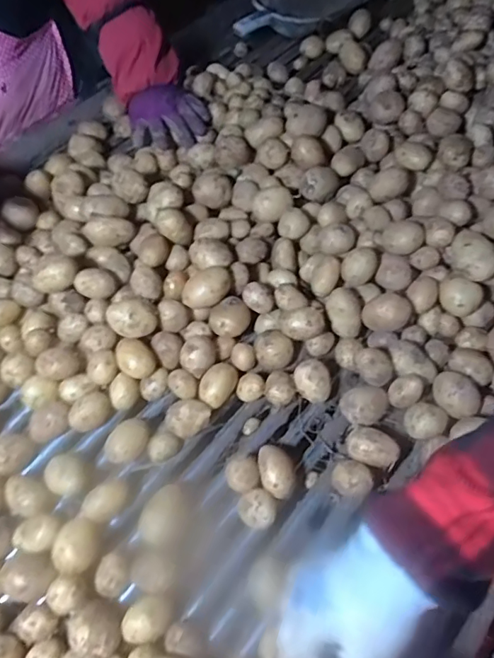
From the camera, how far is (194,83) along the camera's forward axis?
0.890 metres

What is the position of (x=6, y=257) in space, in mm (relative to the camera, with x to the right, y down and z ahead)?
(-329, -97, 668)

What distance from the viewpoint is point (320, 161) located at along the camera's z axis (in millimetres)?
675

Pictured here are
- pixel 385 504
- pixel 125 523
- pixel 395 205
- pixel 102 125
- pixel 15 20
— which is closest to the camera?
pixel 385 504

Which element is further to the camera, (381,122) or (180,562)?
(381,122)

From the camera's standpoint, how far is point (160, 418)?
1.883 ft

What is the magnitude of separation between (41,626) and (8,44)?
75.8cm

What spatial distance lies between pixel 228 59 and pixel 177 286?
65.8cm

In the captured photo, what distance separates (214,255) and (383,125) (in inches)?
14.01

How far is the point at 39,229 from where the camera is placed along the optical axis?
2.329ft

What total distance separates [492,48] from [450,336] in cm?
51.1

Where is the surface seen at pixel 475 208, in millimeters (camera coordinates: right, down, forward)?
(296, -156, 632)

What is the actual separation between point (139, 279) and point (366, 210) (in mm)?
313

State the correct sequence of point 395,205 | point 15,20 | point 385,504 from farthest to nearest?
point 15,20 → point 395,205 → point 385,504

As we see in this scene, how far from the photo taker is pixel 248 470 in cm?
51.3

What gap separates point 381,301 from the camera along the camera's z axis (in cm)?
58.2

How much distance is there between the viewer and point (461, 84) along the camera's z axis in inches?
28.52

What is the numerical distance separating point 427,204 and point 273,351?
29.2 cm

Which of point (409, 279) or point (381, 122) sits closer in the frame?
point (409, 279)

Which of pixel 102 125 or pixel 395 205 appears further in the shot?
pixel 102 125

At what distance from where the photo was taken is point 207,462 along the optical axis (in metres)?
0.559

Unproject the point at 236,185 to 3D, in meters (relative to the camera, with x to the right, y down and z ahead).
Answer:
(-0.015, -0.209, 0.710)

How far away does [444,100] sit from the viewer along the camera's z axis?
723mm
